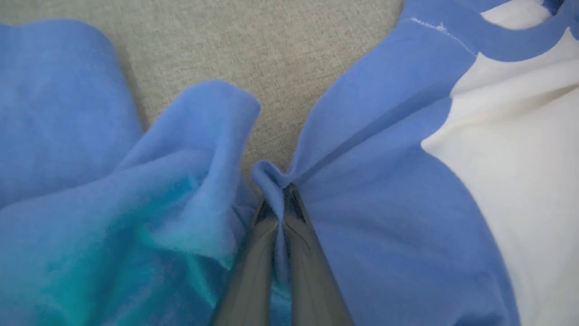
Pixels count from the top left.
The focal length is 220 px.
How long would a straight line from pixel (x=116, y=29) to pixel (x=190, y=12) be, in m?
About 0.040 m apart.
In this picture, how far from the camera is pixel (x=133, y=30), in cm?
Looks like 11.6 cm.
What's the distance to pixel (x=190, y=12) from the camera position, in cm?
Pixel (x=190, y=12) sits about 12.1 cm away.
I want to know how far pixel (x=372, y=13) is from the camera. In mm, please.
Somewhere near 139 mm.
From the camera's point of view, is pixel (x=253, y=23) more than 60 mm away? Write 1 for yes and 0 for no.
1
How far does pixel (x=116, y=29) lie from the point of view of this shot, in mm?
Depth: 115 mm.
